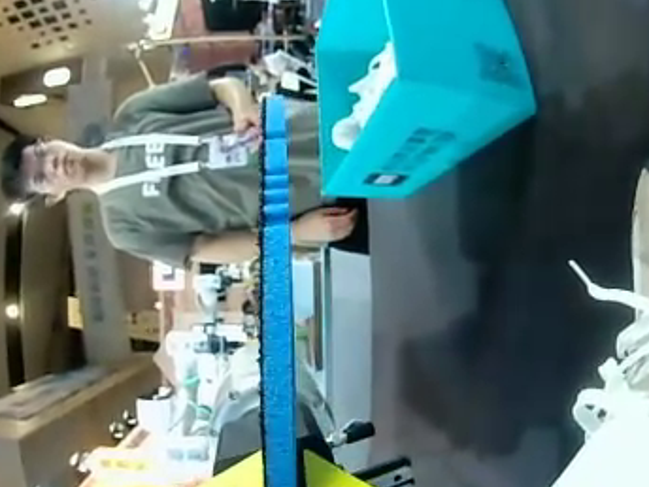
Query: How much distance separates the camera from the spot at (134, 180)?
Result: 36.4 inches.
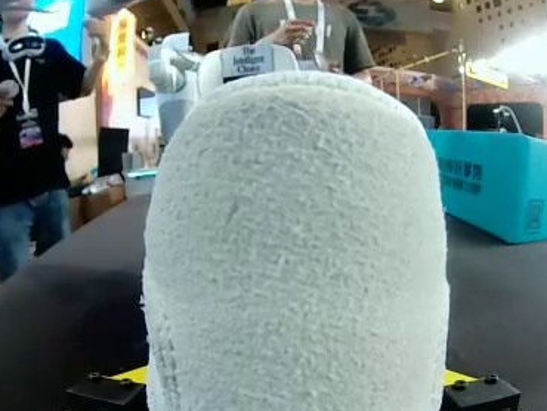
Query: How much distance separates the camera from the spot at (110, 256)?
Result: 13.6 inches.
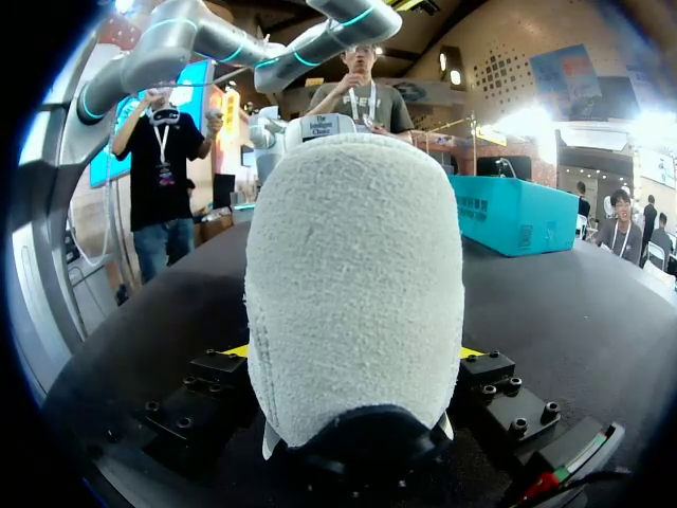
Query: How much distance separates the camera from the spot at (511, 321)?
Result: 6.7 inches.
